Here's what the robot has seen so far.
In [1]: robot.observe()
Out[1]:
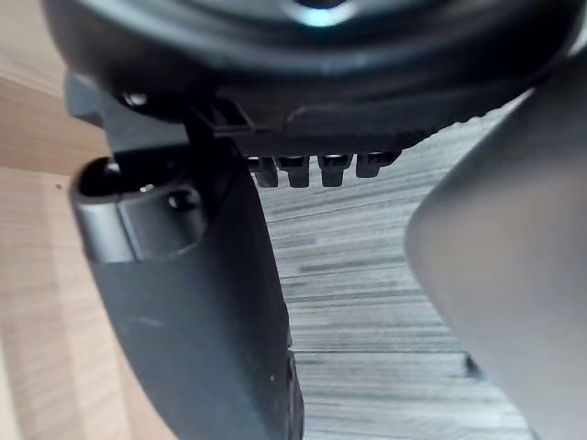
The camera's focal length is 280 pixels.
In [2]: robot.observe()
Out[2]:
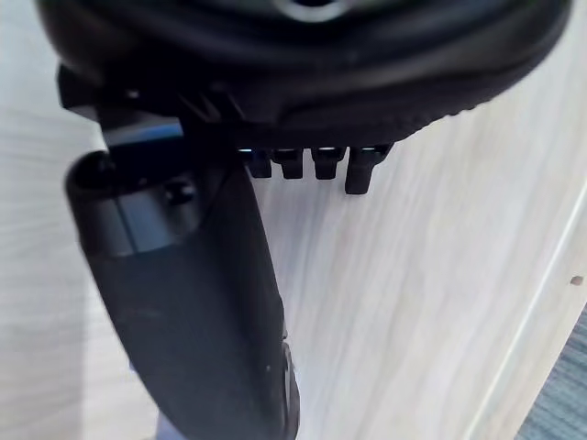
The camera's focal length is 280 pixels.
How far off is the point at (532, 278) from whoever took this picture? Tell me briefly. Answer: About 13 cm from the camera.
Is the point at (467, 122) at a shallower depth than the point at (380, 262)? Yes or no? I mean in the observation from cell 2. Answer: Yes
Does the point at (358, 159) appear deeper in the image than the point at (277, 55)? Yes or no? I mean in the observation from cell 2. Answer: Yes
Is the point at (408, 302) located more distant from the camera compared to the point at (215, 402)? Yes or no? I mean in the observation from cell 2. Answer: Yes
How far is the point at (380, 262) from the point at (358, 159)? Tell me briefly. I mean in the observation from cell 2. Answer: Around 7 cm.
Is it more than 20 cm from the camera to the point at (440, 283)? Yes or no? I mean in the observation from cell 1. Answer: No
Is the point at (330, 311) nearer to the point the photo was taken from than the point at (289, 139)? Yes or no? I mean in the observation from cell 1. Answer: No
